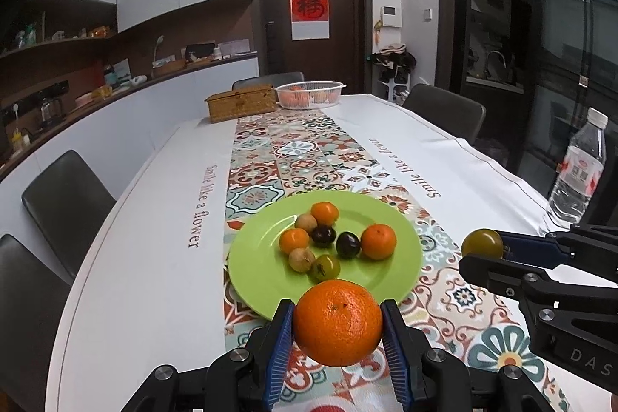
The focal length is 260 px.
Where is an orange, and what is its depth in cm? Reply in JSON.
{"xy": [336, 318], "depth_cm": 10.0}
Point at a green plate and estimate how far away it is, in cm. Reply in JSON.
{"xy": [260, 274], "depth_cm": 27.2}
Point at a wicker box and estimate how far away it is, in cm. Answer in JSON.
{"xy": [258, 99], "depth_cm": 81.7}
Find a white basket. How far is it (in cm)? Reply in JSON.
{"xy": [310, 95], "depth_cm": 83.8}
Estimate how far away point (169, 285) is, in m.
0.27
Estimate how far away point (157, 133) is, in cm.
146.8
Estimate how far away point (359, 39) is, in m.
1.84
